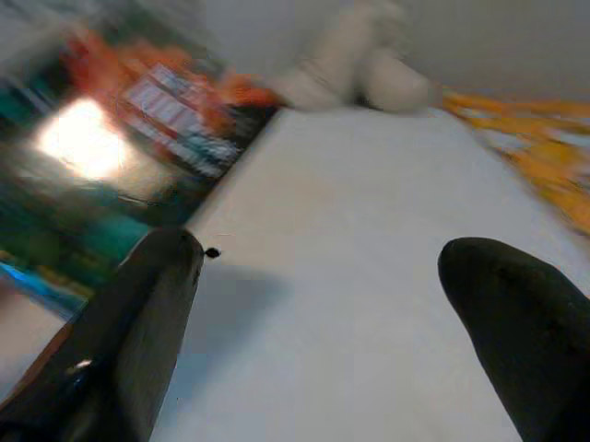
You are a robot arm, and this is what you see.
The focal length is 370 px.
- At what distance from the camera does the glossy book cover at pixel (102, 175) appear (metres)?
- 0.22m
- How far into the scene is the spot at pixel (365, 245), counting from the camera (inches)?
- 19in
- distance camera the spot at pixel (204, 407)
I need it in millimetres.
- 283mm
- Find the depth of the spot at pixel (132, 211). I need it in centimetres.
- 22cm
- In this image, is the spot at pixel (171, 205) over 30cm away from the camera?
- no
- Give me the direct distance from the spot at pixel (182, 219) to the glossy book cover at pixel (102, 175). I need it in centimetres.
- 5cm
